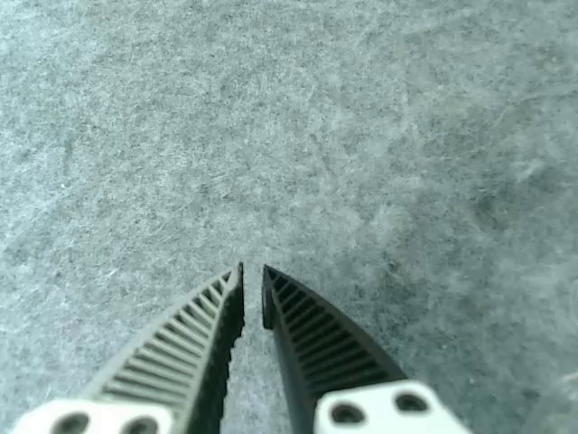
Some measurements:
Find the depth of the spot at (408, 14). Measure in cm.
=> About 16.6 centimetres.
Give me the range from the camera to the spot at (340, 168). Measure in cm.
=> About 15.5 centimetres.
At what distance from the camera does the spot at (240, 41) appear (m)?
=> About 0.174 metres.
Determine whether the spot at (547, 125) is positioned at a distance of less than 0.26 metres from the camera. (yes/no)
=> Yes.
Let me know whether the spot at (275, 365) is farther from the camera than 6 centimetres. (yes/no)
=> Yes.
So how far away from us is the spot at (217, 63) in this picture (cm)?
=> About 17.3 centimetres.
